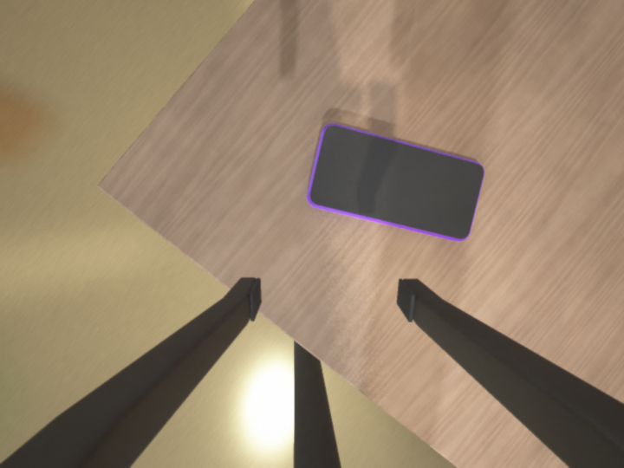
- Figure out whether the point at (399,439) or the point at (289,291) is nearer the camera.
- the point at (289,291)
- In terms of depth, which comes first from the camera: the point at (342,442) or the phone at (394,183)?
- the phone at (394,183)
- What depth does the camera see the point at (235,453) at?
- 41.3 inches
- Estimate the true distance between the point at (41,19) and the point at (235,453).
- 74.1 inches
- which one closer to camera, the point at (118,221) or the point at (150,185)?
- the point at (150,185)
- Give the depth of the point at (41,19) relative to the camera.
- 36.6 inches
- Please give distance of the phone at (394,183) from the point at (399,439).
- 53.3 inches
